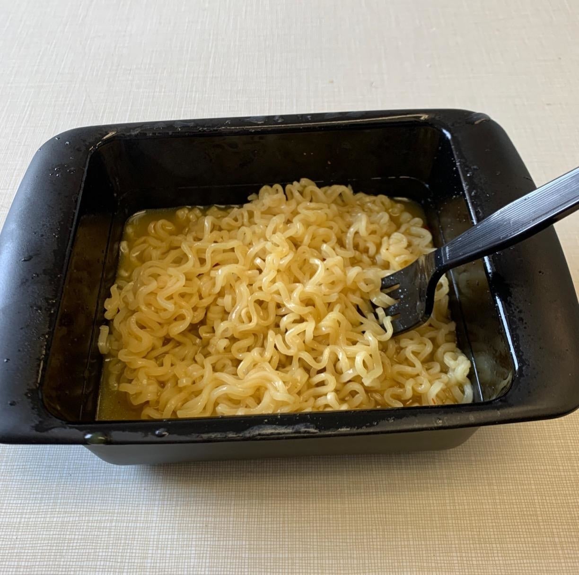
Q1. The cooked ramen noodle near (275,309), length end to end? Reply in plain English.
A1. That's around 4.7 in.

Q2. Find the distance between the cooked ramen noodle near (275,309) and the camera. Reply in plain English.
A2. About 11.3 in.

